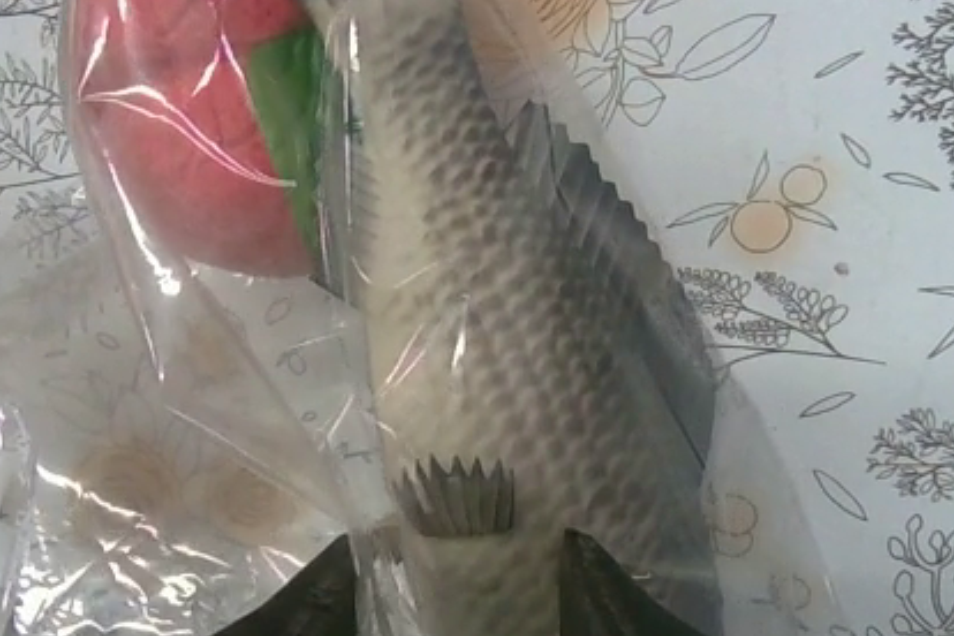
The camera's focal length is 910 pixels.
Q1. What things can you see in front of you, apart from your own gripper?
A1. A grey fish, a pink and green item, clear plastic bags, a patterned surface

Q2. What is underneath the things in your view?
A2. A pale surface with plant drawings

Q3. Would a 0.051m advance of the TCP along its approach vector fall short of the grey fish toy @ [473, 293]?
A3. No.

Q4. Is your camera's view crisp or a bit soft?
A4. A bit soft

